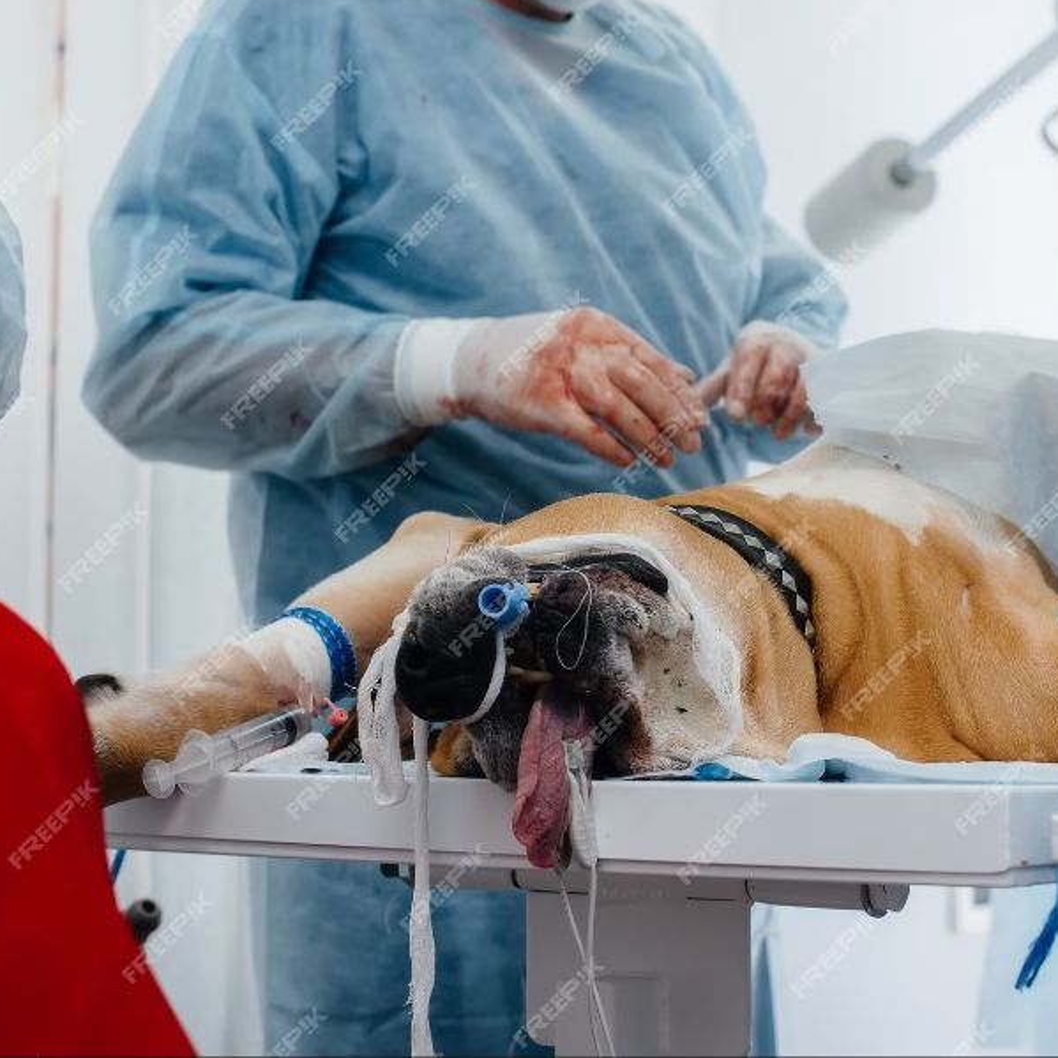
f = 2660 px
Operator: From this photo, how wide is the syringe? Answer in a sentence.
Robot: I'd say 0.02 meters.
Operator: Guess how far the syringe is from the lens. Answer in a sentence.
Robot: The camera is 1.58 meters from the syringe.
